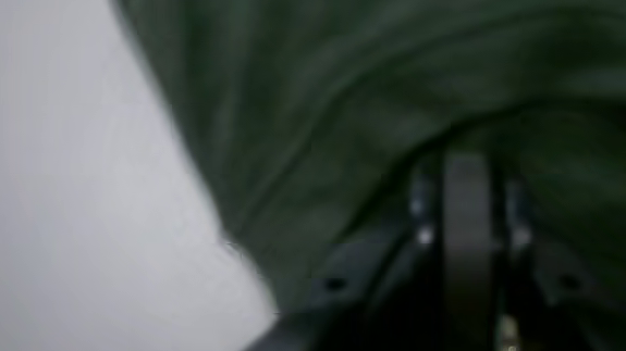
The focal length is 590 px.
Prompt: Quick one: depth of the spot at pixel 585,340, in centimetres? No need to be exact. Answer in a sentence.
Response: Its depth is about 7 cm.

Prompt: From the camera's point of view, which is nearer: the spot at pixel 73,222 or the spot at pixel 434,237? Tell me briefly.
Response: the spot at pixel 434,237

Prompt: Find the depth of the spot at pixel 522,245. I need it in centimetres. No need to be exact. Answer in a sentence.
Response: The spot at pixel 522,245 sits about 9 cm away.

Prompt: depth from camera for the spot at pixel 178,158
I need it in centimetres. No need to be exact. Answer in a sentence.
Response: The camera is 17 cm from the spot at pixel 178,158.

